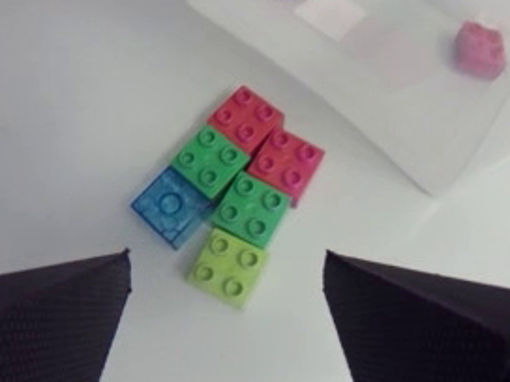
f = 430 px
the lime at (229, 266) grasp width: 0.031 m
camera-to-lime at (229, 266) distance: 0.206 m
